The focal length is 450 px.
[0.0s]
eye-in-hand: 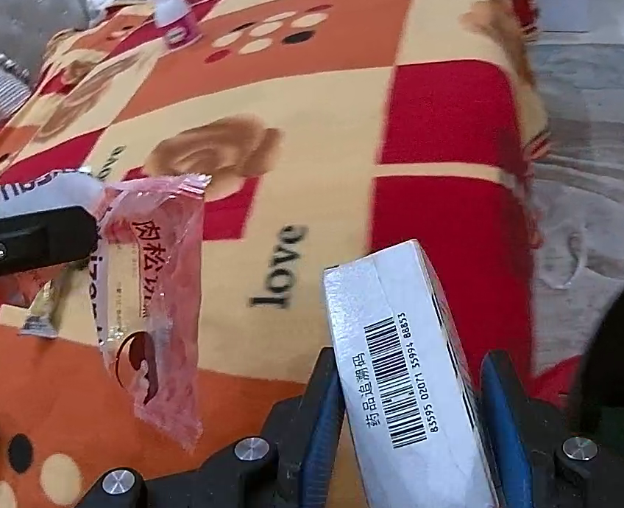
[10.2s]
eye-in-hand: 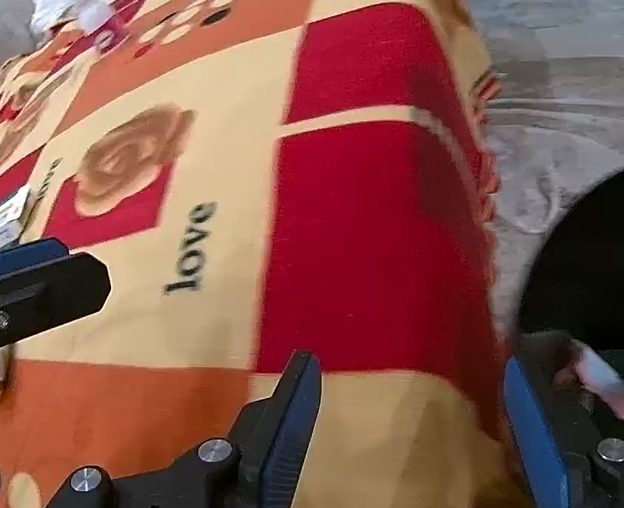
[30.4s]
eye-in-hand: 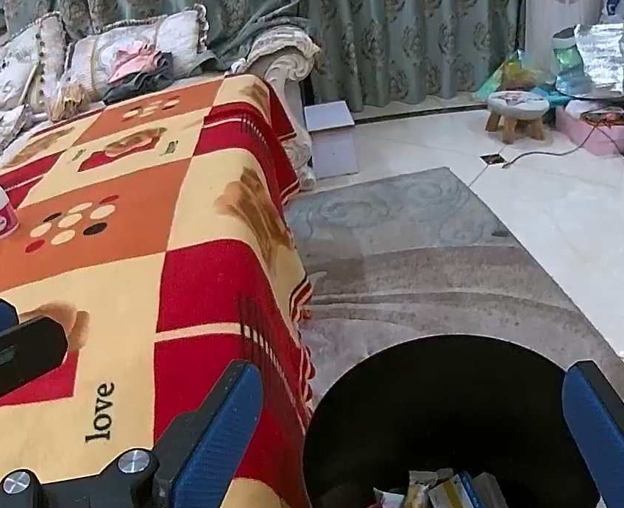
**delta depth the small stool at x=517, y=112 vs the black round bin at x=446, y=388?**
roughly 1262 mm

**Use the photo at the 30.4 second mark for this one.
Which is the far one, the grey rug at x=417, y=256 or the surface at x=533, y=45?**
the surface at x=533, y=45

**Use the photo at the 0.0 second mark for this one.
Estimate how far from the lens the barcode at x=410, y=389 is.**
roughly 96 mm

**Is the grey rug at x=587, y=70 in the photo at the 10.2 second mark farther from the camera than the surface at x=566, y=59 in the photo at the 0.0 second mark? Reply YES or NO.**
NO

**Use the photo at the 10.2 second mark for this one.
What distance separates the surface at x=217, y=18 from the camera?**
roughly 418 mm

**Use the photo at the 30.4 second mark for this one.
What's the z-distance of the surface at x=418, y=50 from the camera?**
roughly 2046 mm

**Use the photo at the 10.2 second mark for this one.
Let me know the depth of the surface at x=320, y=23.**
roughly 320 mm

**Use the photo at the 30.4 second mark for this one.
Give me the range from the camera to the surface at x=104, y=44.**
roughly 1577 mm

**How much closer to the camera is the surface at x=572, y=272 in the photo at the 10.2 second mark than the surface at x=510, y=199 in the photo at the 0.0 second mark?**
47 mm

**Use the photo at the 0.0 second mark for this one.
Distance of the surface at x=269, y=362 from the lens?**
roughly 219 mm

